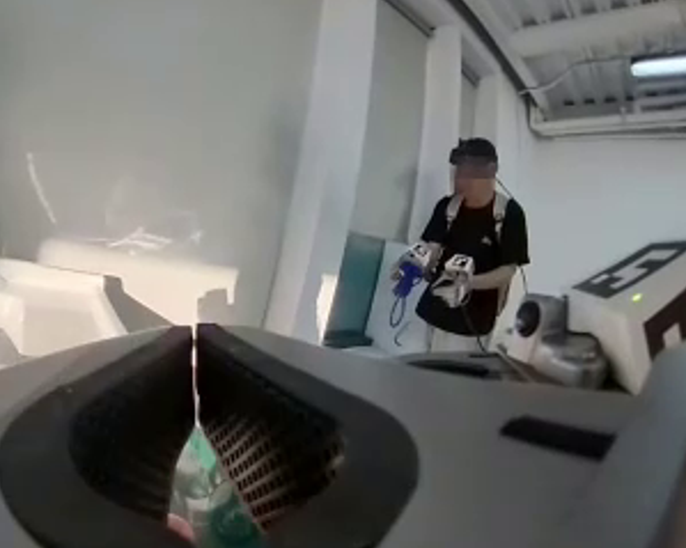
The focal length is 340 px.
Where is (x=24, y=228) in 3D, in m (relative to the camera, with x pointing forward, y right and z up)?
(0.684, -0.861, 0.074)

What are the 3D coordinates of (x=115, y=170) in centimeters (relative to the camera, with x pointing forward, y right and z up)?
(85.0, -66.8, 29.0)

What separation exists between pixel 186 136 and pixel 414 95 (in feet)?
5.15

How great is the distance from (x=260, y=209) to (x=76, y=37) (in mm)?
922

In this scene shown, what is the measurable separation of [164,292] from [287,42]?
3.745ft

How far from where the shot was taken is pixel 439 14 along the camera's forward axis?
6.411 ft

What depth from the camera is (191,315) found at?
1.21m

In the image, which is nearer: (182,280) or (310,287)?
(182,280)

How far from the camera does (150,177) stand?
0.94 m

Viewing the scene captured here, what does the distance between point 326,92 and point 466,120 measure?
1.75 metres

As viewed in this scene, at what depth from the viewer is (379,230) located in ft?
6.56

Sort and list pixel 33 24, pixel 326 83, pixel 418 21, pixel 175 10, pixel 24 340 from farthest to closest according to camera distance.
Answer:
pixel 418 21
pixel 326 83
pixel 175 10
pixel 33 24
pixel 24 340

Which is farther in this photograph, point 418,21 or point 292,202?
point 418,21

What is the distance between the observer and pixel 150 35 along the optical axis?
2.618ft

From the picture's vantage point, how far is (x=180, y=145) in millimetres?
997

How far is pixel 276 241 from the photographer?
1.44 meters

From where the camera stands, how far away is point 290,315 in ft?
4.87
